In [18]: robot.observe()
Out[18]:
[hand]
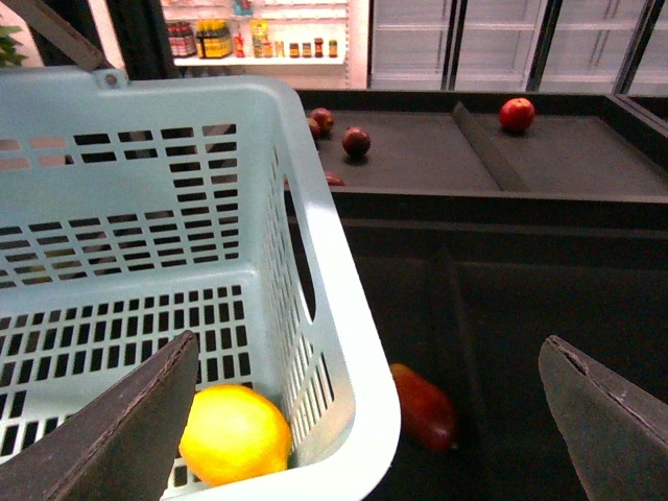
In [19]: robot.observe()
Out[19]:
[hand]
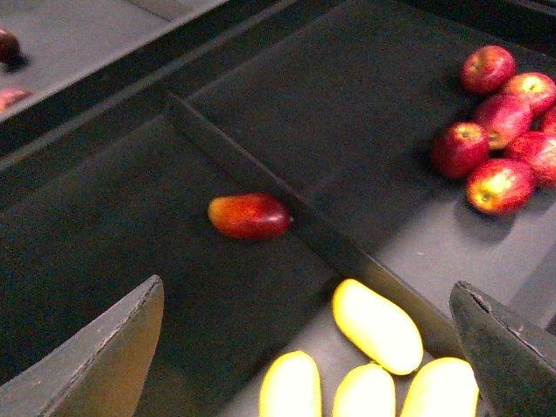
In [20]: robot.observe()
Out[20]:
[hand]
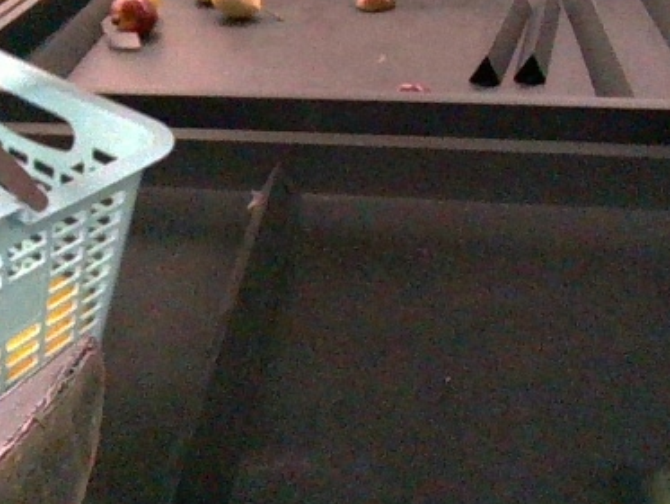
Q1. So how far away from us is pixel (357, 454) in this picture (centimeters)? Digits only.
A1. 57.6

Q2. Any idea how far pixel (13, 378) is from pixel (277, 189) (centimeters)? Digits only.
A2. 41.3

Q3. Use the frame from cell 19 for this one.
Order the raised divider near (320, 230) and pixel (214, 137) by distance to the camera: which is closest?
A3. raised divider near (320, 230)

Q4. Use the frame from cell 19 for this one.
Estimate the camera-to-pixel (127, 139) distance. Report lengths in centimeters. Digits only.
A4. 65.7

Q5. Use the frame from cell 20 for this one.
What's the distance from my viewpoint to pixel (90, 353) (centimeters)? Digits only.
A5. 9.6

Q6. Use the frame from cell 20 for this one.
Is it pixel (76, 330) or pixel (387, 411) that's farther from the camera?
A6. pixel (387, 411)

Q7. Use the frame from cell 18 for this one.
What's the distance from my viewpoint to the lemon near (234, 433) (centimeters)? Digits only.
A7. 26.8

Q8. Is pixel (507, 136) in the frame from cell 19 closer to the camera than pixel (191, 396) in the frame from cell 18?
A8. No.

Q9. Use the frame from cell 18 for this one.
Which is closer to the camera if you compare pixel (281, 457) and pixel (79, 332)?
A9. pixel (281, 457)

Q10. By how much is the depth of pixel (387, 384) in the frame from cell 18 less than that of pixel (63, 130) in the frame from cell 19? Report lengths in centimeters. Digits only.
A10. 40.9

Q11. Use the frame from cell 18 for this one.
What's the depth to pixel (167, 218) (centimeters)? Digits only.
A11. 35.4

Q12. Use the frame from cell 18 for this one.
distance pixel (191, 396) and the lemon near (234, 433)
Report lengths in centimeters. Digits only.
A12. 19.3

